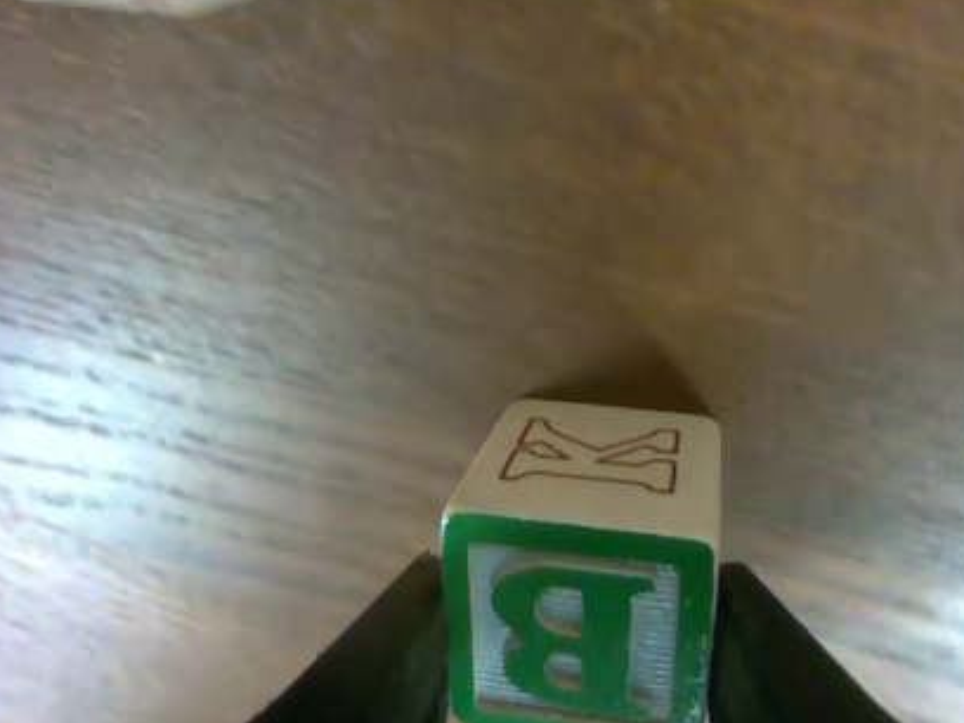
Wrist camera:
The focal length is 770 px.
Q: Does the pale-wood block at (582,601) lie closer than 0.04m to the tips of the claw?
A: yes
